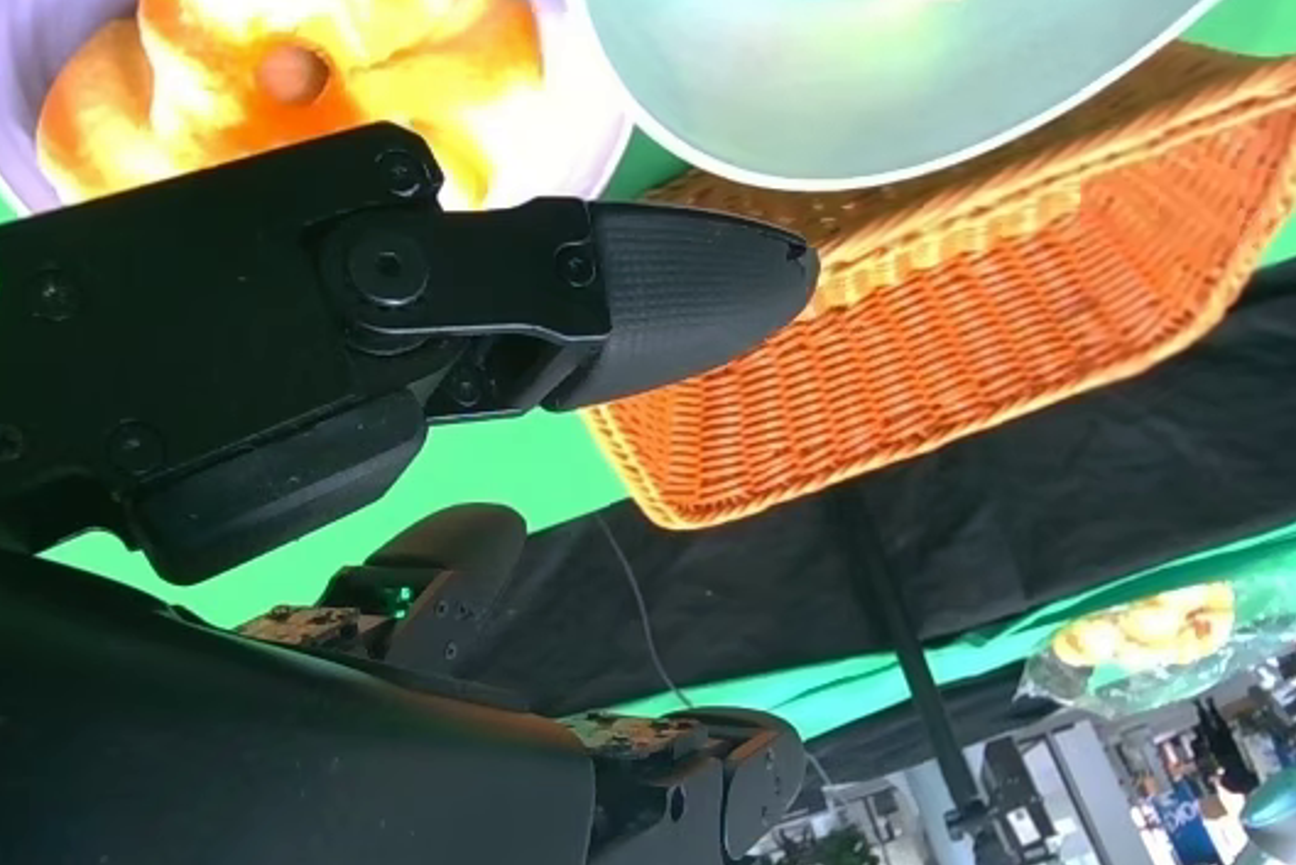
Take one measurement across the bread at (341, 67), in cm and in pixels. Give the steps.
Actual span ≈ 12.6 cm
Opposite edges: (68, 64), (541, 70)
Span in the image = sqrt((541 - 68)^2 + (70 - 64)^2) = 473 px
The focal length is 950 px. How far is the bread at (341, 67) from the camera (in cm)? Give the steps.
Depth = focal length * actual span / span in the image = 950 * 12.6 / 473 = 25.3 cm
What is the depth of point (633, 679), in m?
0.90
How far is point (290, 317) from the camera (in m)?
0.08
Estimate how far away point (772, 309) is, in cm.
11.8
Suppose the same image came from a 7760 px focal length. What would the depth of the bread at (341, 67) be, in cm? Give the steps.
Depth = focal length * actual span / span in the image = 7760 * 12.6 / 473 = 206.7 cm
